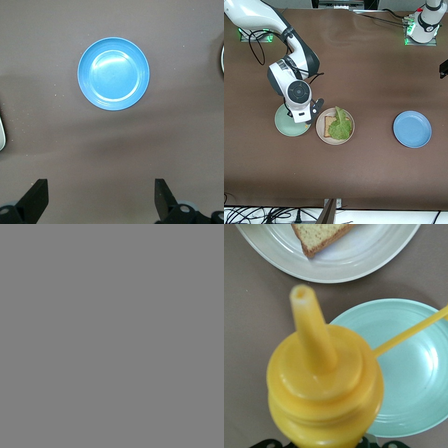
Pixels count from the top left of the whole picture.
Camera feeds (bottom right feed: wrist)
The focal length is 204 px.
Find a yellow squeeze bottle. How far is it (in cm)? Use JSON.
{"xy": [325, 392], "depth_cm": 7.7}
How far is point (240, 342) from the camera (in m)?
0.28
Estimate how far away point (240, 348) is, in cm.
28.5
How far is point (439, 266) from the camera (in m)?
0.22
